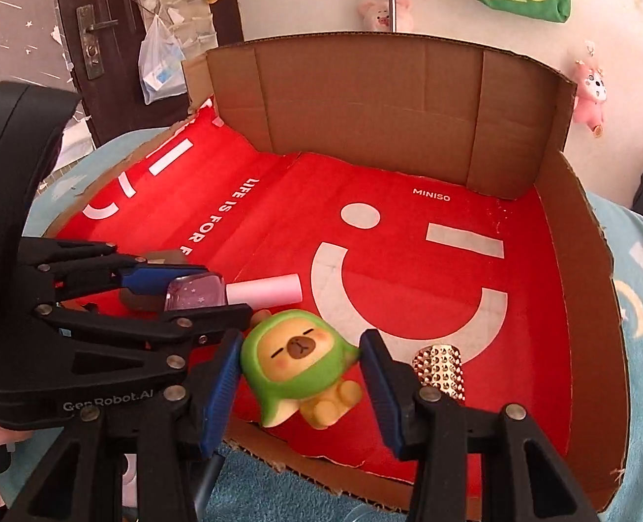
How far into the scene is the spot at pixel <198, 23>, counting from the camera (mm)? Reply in plain English.
Answer: Close to 795 mm.
Give me the direct distance from the spot at pixel <313, 273> to the spot at pixel <111, 189>. In mm, please. Reply in plain English.
Answer: That's roughly 196 mm.
From the spot at pixel <198, 23>, how far is the spot at pixel <208, 433> (mm)? Reply in plain English.
Answer: The distance is about 1260 mm.
Estimate the camera's range to the spot at pixel <548, 283>. In mm, please. Reply in plain English.
Answer: Looks like 158 mm.
I wonder if the spot at pixel <208, 433> is further away from the camera than the spot at pixel <199, 41>.
Answer: no
How far does the camera sit from the spot at pixel <313, 273> (mm)? Reply in plain English.
Answer: Looks like 200 mm.
Nearer to camera: the spot at pixel <111, 189>, or the spot at pixel <371, 29>? Reply in plain English.
Answer: It's the spot at pixel <111, 189>.
